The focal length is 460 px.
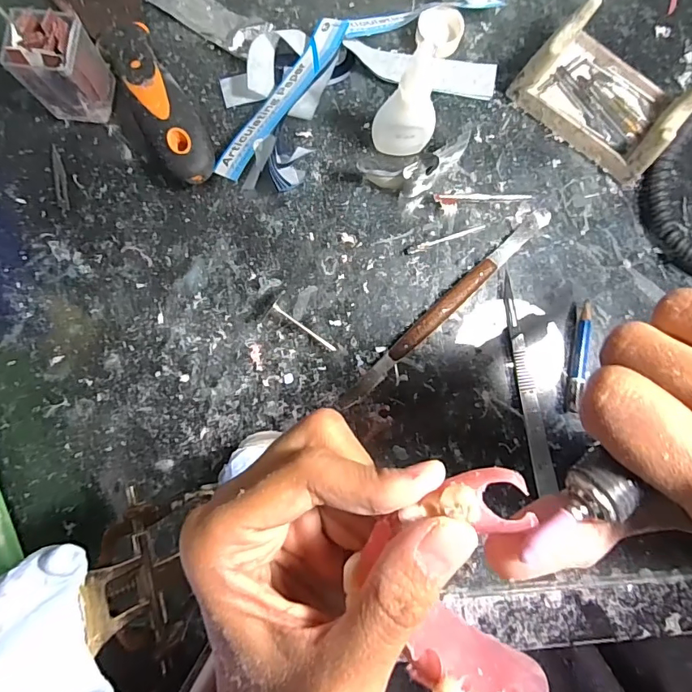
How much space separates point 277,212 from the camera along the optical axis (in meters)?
0.281

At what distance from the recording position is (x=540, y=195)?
0.940 ft

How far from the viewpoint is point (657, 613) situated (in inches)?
10.90

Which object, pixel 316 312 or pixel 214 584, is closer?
pixel 214 584

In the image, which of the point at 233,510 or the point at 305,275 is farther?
the point at 305,275

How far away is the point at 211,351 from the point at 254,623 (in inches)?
6.30

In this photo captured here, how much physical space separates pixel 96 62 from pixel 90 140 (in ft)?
0.147

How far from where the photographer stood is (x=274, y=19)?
11.28 inches

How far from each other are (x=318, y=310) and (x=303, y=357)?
2.9 cm

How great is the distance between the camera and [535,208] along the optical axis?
0.285m

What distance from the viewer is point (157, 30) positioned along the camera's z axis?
0.932ft

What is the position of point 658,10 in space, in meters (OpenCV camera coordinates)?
(0.215, -0.231, 0.296)

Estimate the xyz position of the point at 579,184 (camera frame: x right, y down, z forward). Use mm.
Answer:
(151, -105, 289)

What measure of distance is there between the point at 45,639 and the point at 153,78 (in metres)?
0.269

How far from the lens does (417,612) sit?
12.8 centimetres

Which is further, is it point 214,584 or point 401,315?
point 401,315

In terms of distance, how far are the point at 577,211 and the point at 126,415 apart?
0.302 meters

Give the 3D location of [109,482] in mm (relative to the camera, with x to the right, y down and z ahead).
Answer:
(-132, 75, 270)

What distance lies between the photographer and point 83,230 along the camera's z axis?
0.905 ft

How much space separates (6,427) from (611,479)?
0.299 meters

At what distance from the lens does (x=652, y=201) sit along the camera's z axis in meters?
0.282
